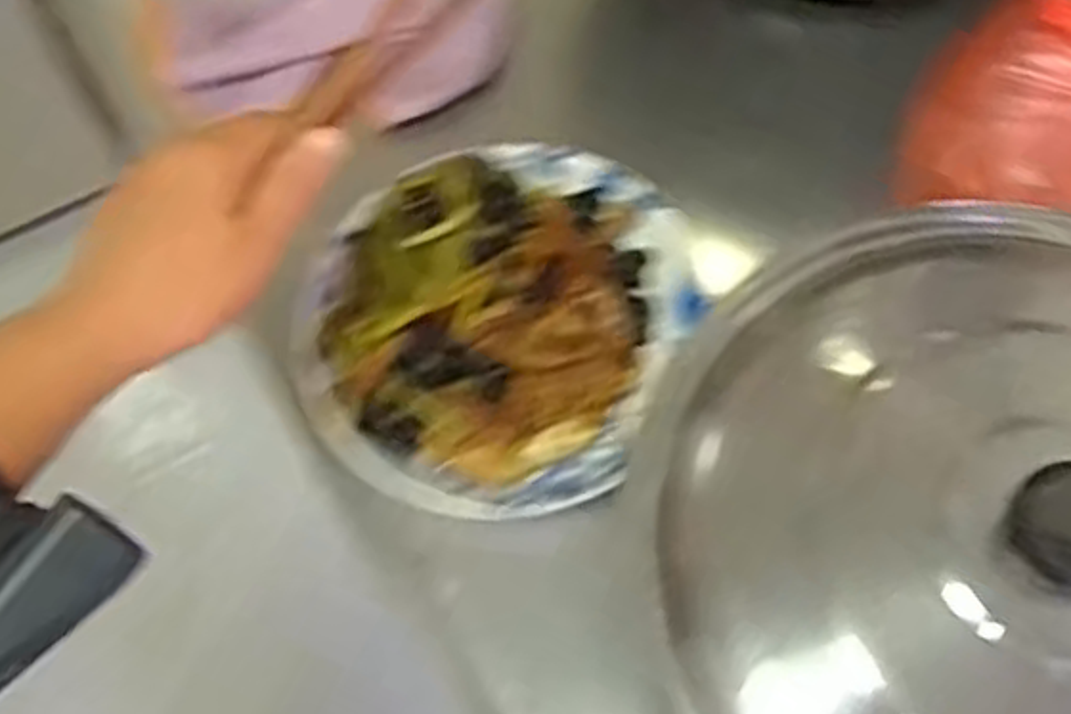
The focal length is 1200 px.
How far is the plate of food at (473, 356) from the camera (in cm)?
59.0
